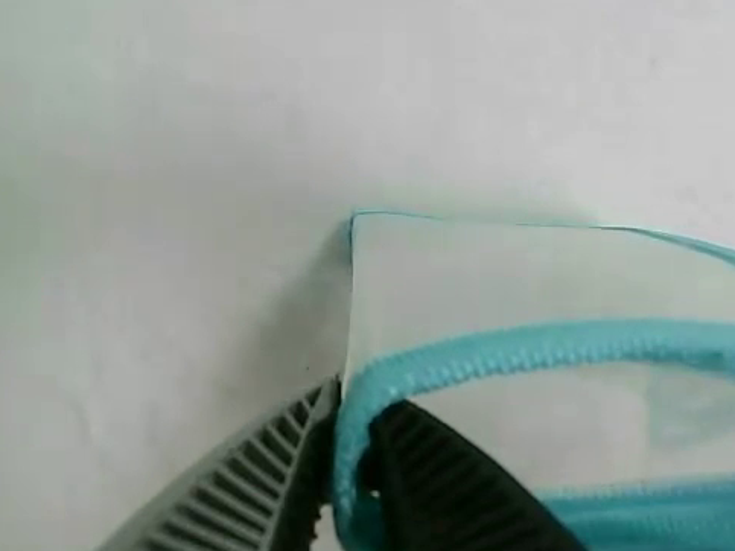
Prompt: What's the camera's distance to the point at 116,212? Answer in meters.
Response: 0.268 meters.

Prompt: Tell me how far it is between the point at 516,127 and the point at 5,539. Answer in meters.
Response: 0.261 meters.

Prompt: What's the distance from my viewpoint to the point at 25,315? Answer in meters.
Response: 0.270 meters.

